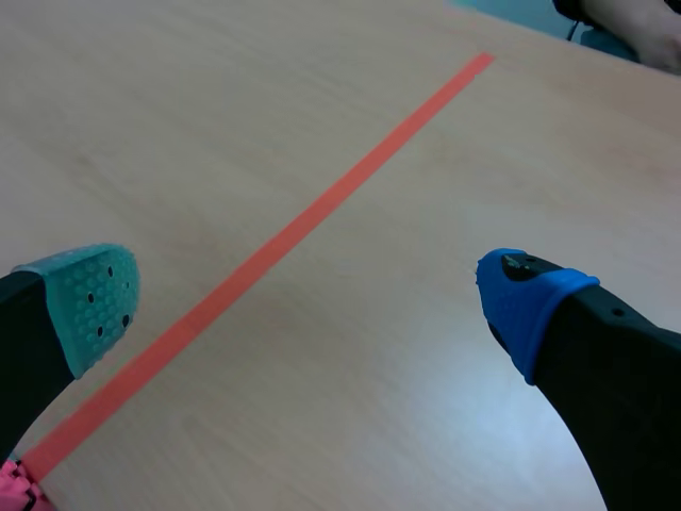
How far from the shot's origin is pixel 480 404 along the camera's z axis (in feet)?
0.90

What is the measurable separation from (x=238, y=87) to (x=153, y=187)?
0.17m

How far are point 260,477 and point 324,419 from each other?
50 millimetres

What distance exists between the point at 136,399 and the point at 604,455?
11.09 inches

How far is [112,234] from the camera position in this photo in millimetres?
357

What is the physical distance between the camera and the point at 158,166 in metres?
0.40

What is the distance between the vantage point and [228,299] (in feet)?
1.05

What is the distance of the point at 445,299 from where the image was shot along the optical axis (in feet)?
1.04

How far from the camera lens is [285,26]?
0.56m

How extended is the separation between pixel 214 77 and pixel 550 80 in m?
0.40

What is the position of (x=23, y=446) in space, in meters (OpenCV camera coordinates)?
(-0.205, 0.122, 0.260)

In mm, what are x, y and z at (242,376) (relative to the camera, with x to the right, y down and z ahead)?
(-72, 84, 285)

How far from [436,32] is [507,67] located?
11.1 centimetres

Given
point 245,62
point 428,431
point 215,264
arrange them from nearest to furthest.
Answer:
point 428,431
point 215,264
point 245,62

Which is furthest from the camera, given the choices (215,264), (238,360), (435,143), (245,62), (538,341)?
(245,62)

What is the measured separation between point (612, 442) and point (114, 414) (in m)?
0.29

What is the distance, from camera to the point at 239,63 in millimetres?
507

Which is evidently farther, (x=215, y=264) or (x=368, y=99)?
(x=368, y=99)

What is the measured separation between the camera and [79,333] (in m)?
0.09

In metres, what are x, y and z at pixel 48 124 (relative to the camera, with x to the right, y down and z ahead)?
(-0.325, -0.141, 0.446)

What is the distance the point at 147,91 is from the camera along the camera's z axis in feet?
1.57

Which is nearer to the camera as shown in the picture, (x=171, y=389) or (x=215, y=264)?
(x=171, y=389)

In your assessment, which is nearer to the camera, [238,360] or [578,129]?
[238,360]
